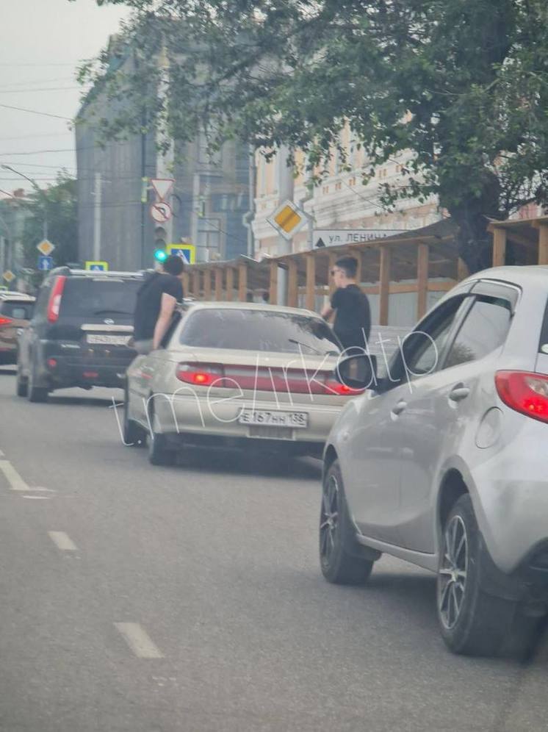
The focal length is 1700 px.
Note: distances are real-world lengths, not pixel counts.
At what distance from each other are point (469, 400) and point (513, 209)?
1726 centimetres

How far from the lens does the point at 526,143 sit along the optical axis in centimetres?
2030

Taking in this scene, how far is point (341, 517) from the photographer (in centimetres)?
834

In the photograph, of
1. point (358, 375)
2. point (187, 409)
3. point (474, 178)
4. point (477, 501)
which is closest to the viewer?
point (477, 501)

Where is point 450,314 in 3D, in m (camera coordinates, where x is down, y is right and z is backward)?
(-0.23, 0.78, -7.55)

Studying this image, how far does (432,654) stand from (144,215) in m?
46.9

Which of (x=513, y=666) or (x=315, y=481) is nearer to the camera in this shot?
(x=513, y=666)

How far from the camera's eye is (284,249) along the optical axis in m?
28.8

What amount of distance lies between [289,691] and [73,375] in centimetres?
1620

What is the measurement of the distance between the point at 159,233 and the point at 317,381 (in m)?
20.0

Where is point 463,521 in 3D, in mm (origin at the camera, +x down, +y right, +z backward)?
(597, 726, -6527)

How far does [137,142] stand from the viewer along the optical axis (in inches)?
3024

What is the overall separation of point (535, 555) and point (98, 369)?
15967 mm

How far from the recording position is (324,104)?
20656mm

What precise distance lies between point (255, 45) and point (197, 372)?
11.0 meters

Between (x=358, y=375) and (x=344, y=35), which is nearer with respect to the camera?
(x=358, y=375)

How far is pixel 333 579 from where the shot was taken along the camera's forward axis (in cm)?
842

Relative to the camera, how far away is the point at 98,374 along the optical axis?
71.3 feet

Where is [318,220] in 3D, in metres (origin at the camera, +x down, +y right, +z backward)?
(-4.27, 1.31, -50.03)

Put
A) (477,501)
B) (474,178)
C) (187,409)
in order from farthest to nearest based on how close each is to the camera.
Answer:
(474,178), (187,409), (477,501)

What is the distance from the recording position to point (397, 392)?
778 cm

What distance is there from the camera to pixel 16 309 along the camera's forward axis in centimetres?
3378

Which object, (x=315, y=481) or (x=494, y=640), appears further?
(x=315, y=481)
